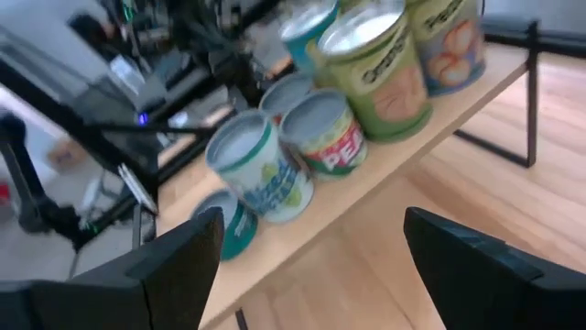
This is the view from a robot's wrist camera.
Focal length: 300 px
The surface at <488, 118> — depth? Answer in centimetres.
41 centimetres or so.
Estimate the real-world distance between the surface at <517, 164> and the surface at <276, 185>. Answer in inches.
Around 12 inches, point to point.
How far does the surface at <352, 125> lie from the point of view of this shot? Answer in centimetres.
Looks like 26 centimetres.
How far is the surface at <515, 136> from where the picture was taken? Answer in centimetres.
37 centimetres.
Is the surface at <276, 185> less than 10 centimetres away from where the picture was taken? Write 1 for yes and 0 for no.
0
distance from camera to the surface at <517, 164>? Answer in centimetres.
Roughly 35 centimetres from the viewpoint.
